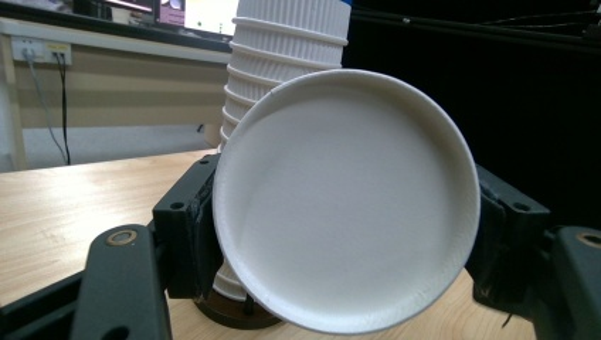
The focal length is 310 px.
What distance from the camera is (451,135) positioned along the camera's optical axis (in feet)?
0.26

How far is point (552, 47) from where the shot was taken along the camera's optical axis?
89.8cm

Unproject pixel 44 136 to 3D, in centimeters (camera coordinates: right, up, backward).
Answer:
(-120.6, 15.8, -143.8)

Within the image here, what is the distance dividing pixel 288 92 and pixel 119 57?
1.56m

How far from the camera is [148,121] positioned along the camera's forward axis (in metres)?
1.54

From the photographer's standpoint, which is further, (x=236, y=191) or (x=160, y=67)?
(x=160, y=67)

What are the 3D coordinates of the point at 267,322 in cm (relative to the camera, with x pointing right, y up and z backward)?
(-2.7, -12.3, -24.8)

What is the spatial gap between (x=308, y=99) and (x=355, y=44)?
4.749 feet

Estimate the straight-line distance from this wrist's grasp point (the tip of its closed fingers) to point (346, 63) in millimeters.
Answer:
1441

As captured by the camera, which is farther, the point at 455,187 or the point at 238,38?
the point at 238,38

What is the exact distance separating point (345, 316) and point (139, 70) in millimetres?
1618

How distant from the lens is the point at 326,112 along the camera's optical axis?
80 millimetres

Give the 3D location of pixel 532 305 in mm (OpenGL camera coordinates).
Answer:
(57, -33, -75)

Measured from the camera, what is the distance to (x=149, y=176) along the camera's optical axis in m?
0.43

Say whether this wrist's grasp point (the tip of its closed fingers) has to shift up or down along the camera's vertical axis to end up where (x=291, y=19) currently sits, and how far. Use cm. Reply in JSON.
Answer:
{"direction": "up", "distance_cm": 8.8}

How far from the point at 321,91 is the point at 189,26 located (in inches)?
80.05

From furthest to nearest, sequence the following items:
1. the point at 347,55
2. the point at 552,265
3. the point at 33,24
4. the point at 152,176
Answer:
the point at 347,55
the point at 33,24
the point at 152,176
the point at 552,265

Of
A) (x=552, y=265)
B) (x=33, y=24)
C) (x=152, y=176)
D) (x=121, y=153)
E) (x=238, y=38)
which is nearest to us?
(x=552, y=265)

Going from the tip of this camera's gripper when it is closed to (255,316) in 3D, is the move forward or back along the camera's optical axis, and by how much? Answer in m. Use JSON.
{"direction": "forward", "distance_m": 0.133}

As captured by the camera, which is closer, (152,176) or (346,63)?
(152,176)

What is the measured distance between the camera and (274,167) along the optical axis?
8.1 centimetres

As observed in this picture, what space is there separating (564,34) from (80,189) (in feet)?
4.06

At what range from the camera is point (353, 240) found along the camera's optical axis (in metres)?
0.08

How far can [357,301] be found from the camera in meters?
0.08

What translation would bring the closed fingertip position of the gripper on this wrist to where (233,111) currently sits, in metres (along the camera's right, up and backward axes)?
(-0.055, 0.042, -0.097)

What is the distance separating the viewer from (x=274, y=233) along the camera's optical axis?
0.08m

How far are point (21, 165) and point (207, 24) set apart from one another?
1.21 meters
